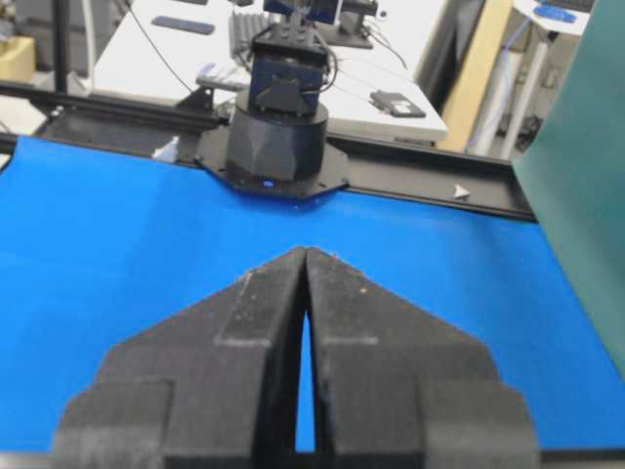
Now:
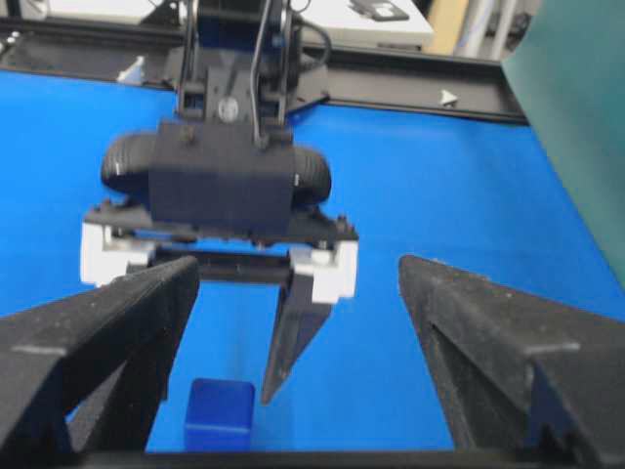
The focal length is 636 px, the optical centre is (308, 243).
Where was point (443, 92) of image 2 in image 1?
[456, 186]
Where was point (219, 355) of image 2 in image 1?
hidden
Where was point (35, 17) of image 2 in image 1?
[79, 93]
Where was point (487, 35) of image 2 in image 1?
[498, 135]
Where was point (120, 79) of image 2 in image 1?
[155, 156]
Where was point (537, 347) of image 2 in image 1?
on the gripper
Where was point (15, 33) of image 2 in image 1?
[59, 107]
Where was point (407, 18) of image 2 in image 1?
[423, 115]
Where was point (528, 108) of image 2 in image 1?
[536, 207]
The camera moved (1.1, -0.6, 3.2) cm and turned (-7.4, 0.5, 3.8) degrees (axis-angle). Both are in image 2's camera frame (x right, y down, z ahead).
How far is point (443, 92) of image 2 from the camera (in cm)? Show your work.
Same point in image 1: (456, 186)
Lens distortion: small
Without the rotation = (456, 186) rotated by (7.4, -0.5, -3.8) degrees = (446, 92)
Parallax in x = 446 − 443 = 3 px, too small to triangulate
Estimated depth ≈ 82.9 cm
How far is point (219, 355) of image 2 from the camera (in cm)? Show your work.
Same point in image 1: hidden, so can't triangulate
Estimated depth ≈ 47.0 cm
